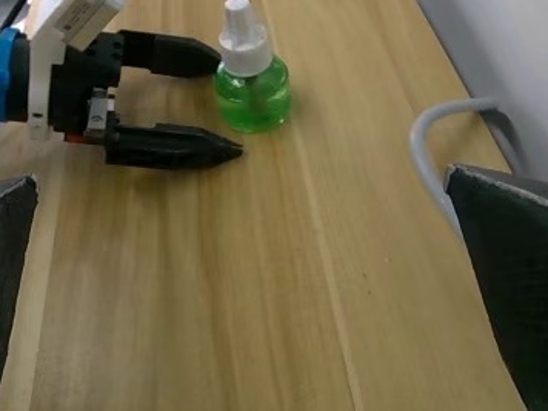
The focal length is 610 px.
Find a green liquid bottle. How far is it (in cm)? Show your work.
Position in the image: (253, 77)
Edges: (219, 67), (280, 61)
Size in pixels = sqrt((280 - 219)**2 + (67 - 61)**2) = 61 px
True size ~ 3.6 cm
Distance = focal length * true size / size in pixels = 610 * 3.6 / 61 = 36.0 cm
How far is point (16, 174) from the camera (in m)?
0.380
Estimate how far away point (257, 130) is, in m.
0.364
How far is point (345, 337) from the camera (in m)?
0.266
